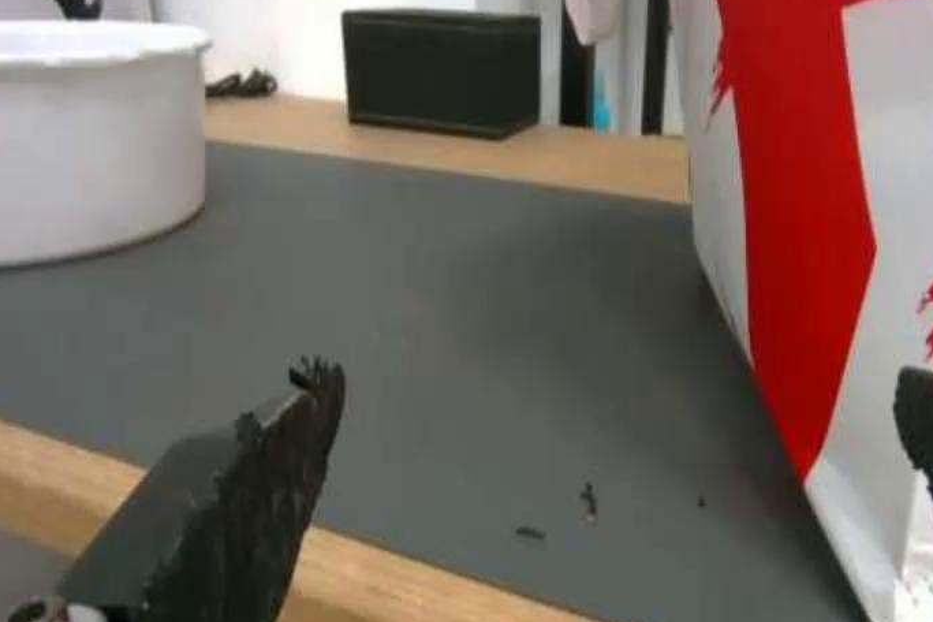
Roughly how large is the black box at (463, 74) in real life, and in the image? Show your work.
Physical span ≈ 22.6 cm
Edge pixels: (346, 68), (538, 78)
Span in the image = √((538 − 346)² + (78 − 68)²) = 192 px
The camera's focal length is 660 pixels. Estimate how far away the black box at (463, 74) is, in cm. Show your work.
Distance from the camera = focal length × physical span / span in the image = 660 × 22.6 / 192 = 77.7 cm
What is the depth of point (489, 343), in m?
0.362
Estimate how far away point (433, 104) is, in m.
0.746
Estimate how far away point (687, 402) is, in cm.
31.7
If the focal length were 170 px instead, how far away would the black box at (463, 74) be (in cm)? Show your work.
Distance from the camera = focal length × physical span / span in the image = 170 × 22.6 / 192 = 20.0 cm
